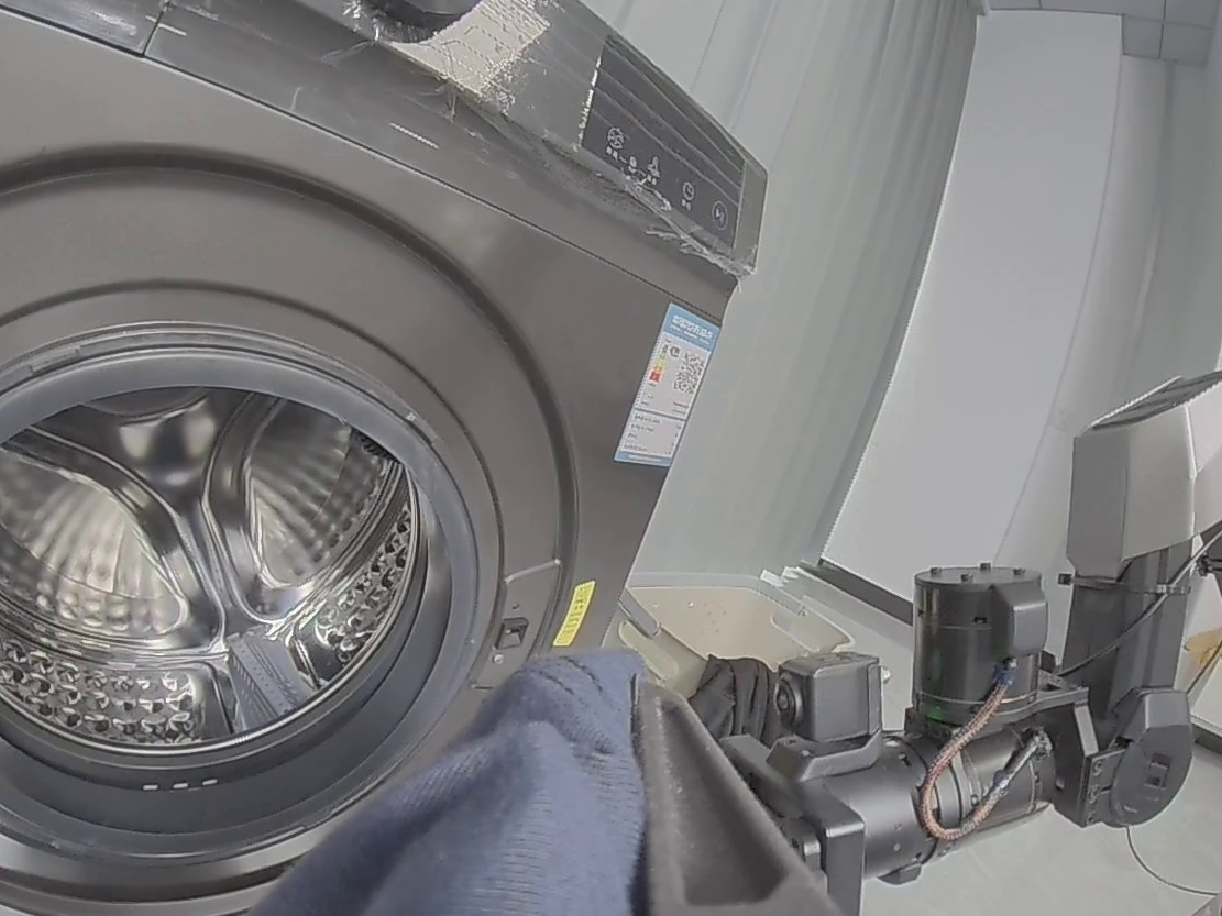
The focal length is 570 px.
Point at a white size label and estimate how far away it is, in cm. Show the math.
Pixel: (682, 351)
Edge pixels: (641, 463), (696, 315)
Apparent size = sqrt((696 - 641)**2 + (463 - 315)**2) = 158 px
True size ~ 10.9 cm
Depth = focal length * true size / apparent size = 570 * 10.9 / 158 = 39.3 cm
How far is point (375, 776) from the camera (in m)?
0.318
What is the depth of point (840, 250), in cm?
167.7
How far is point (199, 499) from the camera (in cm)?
45.3
